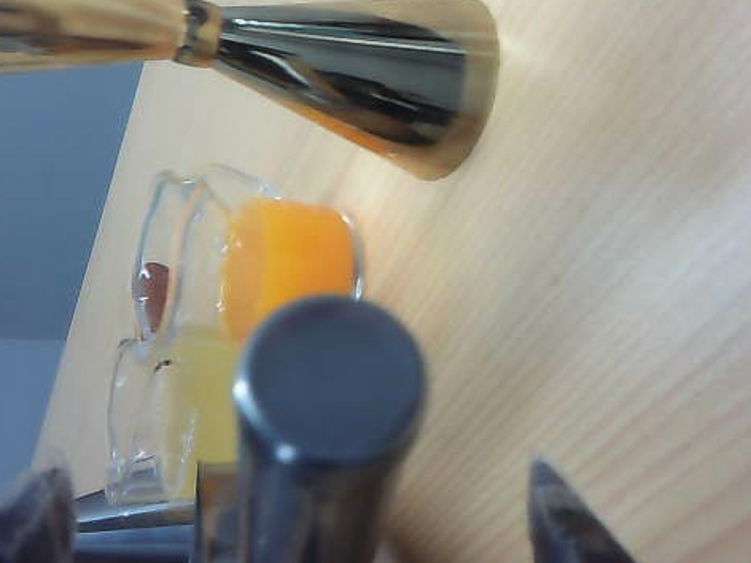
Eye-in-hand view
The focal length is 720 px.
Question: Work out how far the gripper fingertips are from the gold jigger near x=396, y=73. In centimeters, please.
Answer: Approximately 10.9 centimeters.

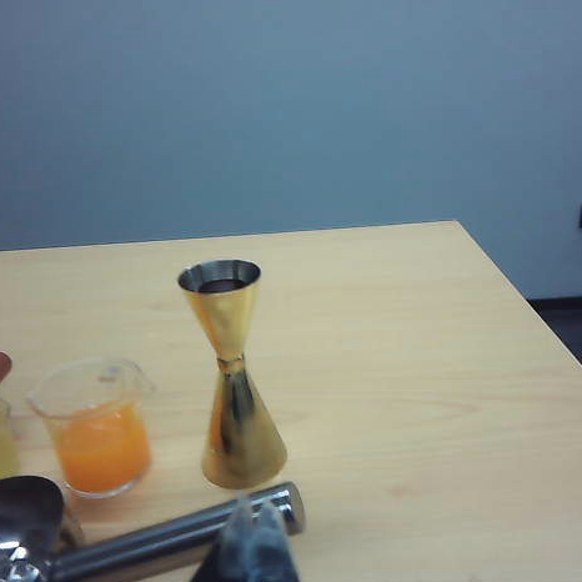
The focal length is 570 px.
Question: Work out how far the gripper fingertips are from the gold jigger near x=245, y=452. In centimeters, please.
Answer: Approximately 24.2 centimeters.

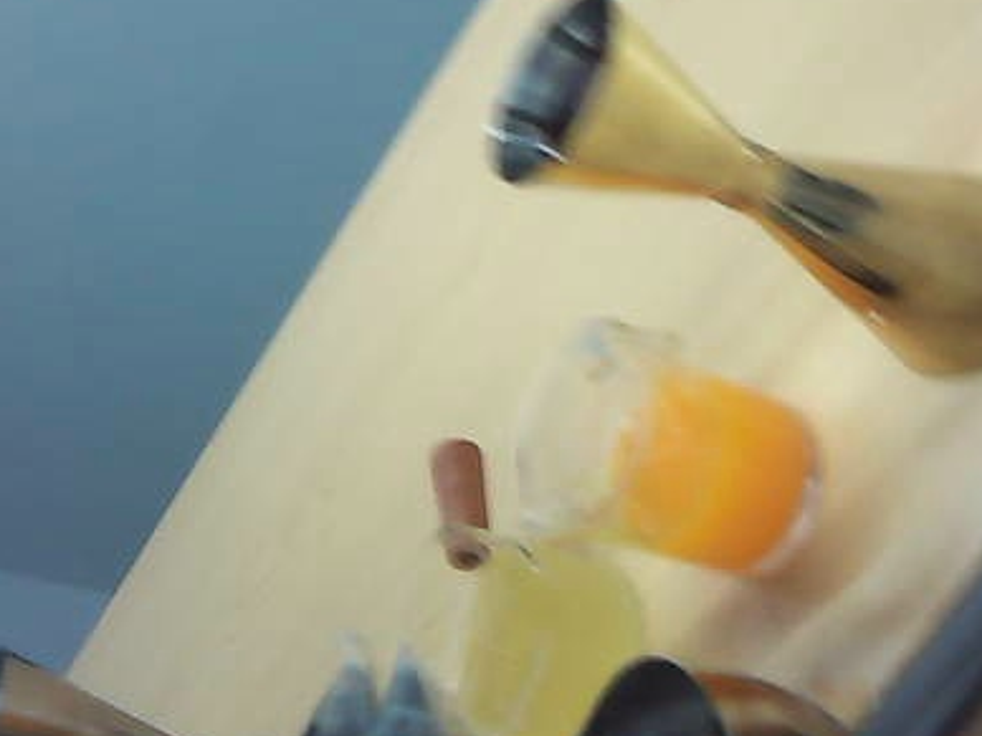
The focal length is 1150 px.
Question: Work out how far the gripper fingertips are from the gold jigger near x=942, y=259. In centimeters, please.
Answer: Approximately 20.0 centimeters.

